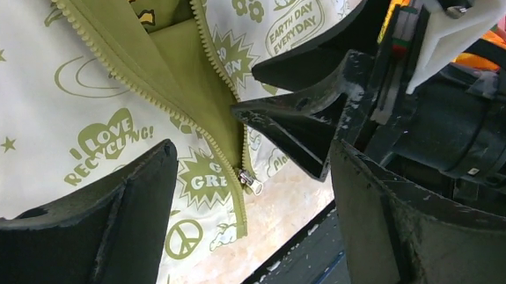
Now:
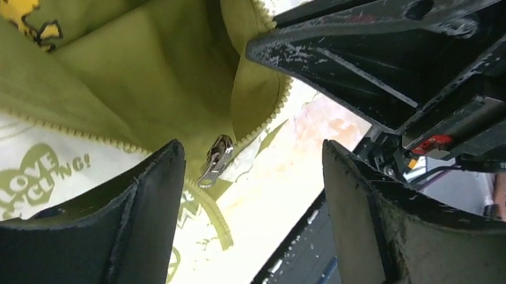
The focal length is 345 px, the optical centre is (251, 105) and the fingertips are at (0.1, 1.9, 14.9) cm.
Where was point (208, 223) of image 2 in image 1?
[231, 210]
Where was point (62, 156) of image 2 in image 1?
[136, 124]
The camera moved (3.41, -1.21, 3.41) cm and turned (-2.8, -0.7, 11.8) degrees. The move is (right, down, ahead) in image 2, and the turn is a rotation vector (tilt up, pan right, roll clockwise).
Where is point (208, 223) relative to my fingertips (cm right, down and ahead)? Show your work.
Same point in image 1: (231, 210)
Lens distortion: small
Corrected for the turn = (231, 210) rotated by (2.8, 0.7, -11.8) degrees = (255, 193)
Parallax in x = 255 - 208 = 47 px
Pixels from centre = 255 - 251 = 4 px
Depth = (focal length * move right - pixels from centre * move ahead) / parallax = (345 * 3.41 - 4 * 3.41) / 47 = (1176.45 - 13.64) / 47 = 1162.81 / 47 = 24.7 cm
Right of the camera = (x - centre x) * depth / focal length = (208 - 251) * 24.7 / 345 = -3.1 cm
Down from the camera = (y - centre y) * depth / focal length = (223 - 105) * 24.7 / 345 = 8.4 cm
From the fingertips = (right, down, depth) - fingertips = (-3.1, 8.4, 24.7) - (0.1, 1.9, 14.9) = (-3.2, 6.5, 9.8) cm
Would closing now pinch that exact spot? no
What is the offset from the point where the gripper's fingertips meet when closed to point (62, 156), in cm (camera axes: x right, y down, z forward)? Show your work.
Same point in image 1: (136, 124)
Lens distortion: small
Corrected for the turn = (136, 124) rotated by (2.8, 0.7, -11.8) degrees = (146, 130)
Parallax in x = 146 - 62 = 84 px
Pixels from centre = 146 - 251 = -105 px
Depth = (focal length * move right - pixels from centre * move ahead) / parallax = (345 * 3.41 - (-105) * 3.41) / 84 = (1176.45 - (-358.05)) / 84 = 1534.5 / 84 = 18.3 cm
Right of the camera = (x - centre x) * depth / focal length = (62 - 251) * 18.3 / 345 = -10.0 cm
Down from the camera = (y - centre y) * depth / focal length = (156 - 105) * 18.3 / 345 = 2.7 cm
From the fingertips = (right, down, depth) - fingertips = (-10.0, 2.7, 18.3) - (0.1, 1.9, 14.9) = (-10.1, 0.8, 3.4) cm
Would closing now pinch that exact spot? no
